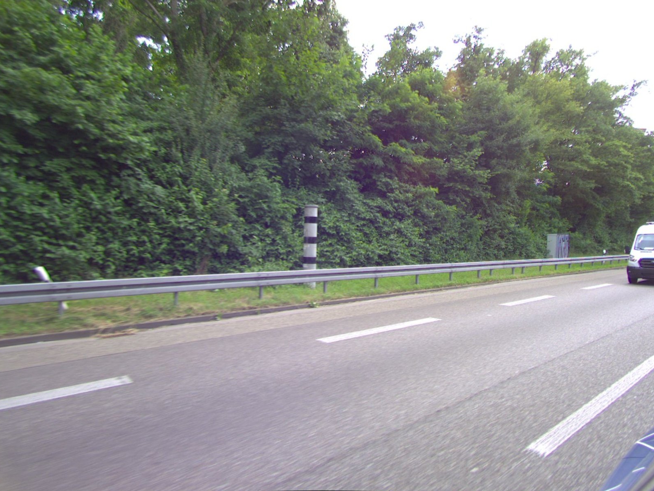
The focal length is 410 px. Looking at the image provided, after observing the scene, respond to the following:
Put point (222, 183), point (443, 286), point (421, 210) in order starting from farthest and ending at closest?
1. point (421, 210)
2. point (443, 286)
3. point (222, 183)

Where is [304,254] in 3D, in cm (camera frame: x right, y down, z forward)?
(-70, 27, 1256)

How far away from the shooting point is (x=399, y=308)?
948 centimetres

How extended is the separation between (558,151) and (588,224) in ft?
31.7

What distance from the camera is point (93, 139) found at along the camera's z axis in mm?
10352

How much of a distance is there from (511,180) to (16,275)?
23539mm

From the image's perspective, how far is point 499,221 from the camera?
2198 centimetres

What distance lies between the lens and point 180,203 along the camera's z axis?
10.6 meters

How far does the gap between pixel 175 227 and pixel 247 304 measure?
3.14 meters

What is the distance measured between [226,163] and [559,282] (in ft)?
43.7

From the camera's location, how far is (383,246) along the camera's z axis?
49.7 feet

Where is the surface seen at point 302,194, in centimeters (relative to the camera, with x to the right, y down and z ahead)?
(-88, -179, 1462)

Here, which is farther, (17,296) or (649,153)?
(649,153)

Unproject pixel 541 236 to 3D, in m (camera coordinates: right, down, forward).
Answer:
(13.94, -0.59, 26.47)

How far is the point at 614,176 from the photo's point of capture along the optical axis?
96.8 feet

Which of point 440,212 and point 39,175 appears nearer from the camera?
point 39,175

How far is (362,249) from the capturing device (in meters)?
14.8

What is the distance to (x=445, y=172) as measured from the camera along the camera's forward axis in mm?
19026

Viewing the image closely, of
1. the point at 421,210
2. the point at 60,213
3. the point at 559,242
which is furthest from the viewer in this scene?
the point at 559,242

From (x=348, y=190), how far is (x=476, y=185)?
8285 millimetres

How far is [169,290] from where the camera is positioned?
8.05 meters

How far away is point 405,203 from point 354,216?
2753 millimetres

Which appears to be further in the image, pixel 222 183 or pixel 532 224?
pixel 532 224
